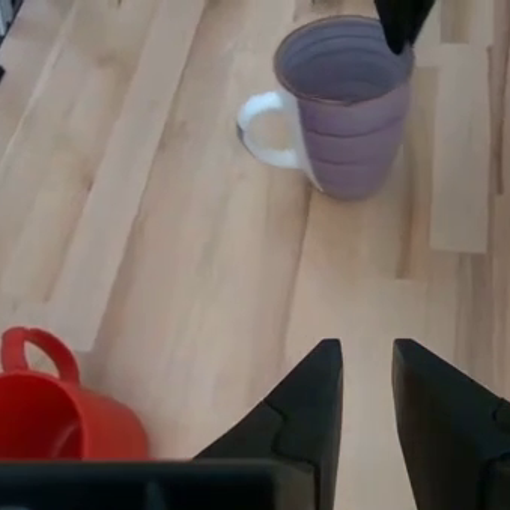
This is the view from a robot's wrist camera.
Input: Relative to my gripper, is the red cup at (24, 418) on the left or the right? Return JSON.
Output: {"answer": "left"}
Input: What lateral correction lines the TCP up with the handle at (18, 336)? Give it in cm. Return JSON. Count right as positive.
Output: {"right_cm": -18.3}
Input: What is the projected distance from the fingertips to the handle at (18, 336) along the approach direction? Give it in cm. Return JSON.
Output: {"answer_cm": 14.5}
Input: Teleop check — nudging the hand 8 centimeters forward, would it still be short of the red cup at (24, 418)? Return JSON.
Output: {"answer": true}
